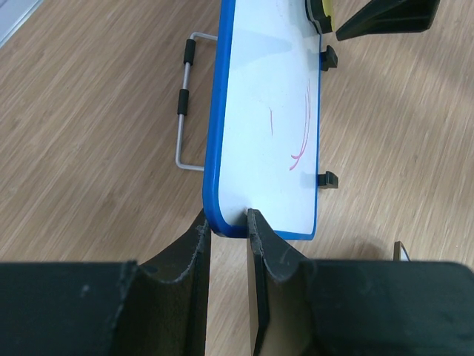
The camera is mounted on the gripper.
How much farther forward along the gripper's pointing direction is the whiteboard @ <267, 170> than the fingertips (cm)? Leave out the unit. 3.3
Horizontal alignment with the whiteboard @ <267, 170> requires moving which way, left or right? right
